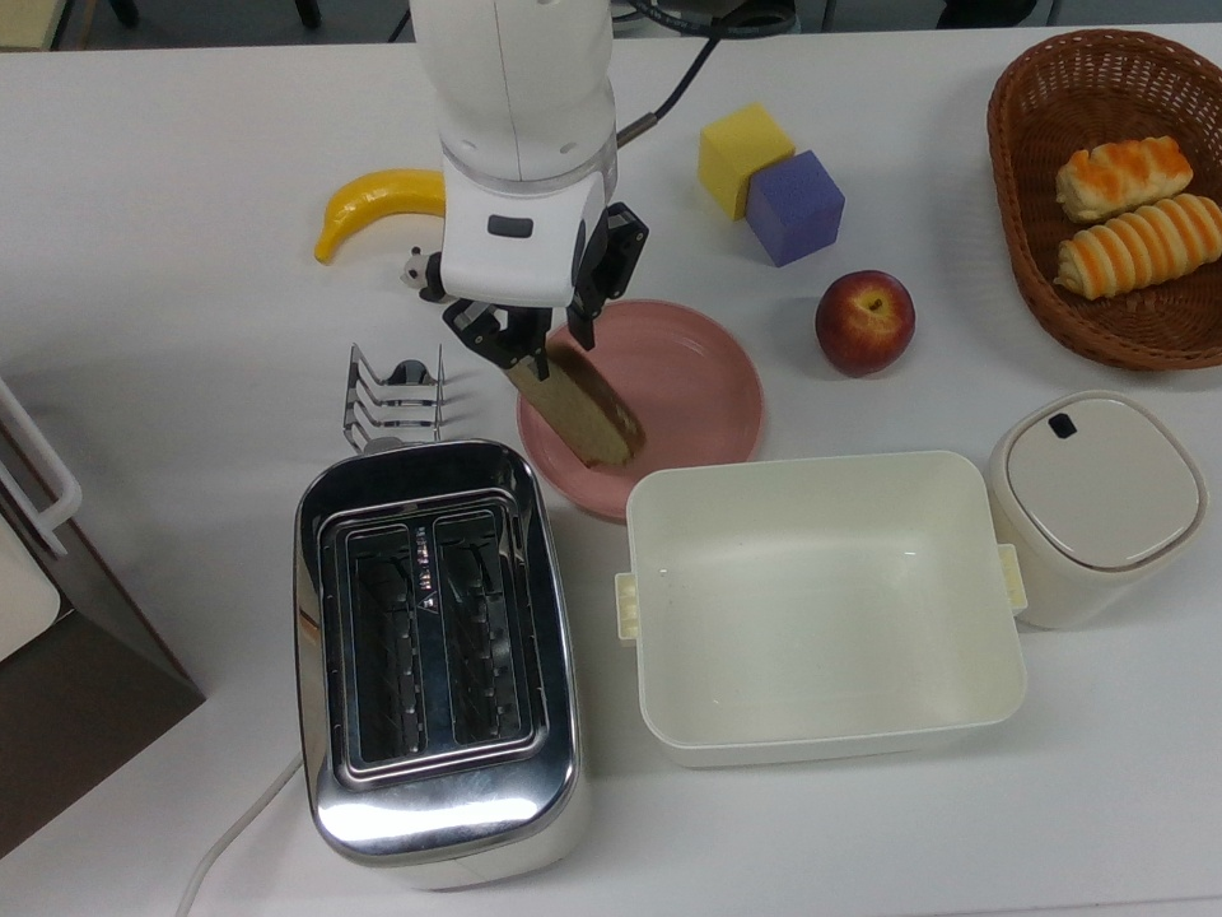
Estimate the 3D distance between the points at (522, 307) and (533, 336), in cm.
2.8
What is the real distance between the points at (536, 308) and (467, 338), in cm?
4.4
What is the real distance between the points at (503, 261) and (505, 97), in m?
0.083
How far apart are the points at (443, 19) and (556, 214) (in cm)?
11.2
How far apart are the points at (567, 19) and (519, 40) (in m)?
0.021
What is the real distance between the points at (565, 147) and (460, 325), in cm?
16.4
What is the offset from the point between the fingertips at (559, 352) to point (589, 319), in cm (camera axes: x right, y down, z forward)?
2.3, -1.9, -3.0
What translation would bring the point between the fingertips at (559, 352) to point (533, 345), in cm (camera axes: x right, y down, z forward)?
-1.0, 0.1, -5.4
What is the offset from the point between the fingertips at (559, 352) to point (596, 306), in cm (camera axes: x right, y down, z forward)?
2.8, -2.5, -4.1
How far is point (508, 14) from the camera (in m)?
0.451
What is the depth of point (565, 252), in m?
0.546
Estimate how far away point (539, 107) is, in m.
0.496
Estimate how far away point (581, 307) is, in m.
0.730
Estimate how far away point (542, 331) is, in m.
0.693
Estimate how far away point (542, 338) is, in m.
0.710
